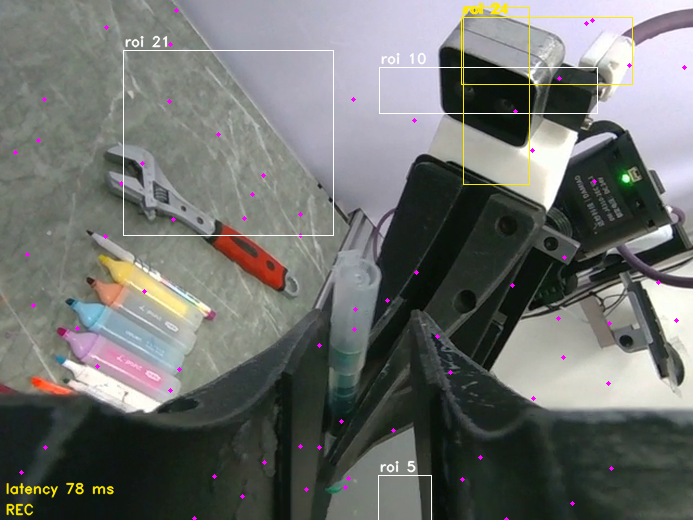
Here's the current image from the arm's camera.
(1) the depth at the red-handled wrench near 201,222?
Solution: 0.510 m
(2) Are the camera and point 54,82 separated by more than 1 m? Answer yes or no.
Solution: no
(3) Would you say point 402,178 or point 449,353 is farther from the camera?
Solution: point 402,178
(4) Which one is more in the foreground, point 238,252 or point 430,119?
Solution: point 238,252
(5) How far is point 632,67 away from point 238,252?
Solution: 0.582 m
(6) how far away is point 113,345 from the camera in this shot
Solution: 0.377 m
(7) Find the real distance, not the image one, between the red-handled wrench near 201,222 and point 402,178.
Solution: 0.383 m
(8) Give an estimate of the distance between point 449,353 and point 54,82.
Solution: 0.487 m
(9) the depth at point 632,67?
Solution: 0.611 m
